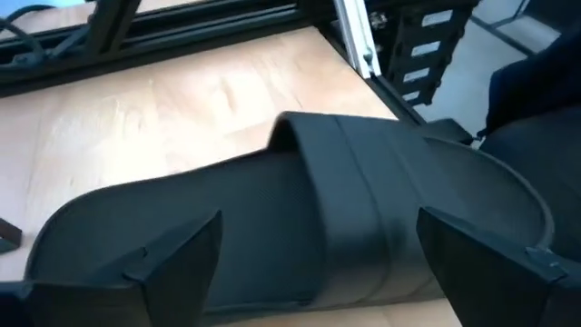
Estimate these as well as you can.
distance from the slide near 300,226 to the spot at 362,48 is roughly 20 centimetres
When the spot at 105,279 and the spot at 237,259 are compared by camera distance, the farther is the spot at 237,259.
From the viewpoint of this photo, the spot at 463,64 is 167 centimetres away.
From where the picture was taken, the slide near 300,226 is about 14 centimetres away.
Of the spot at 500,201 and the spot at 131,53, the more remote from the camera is the spot at 131,53.
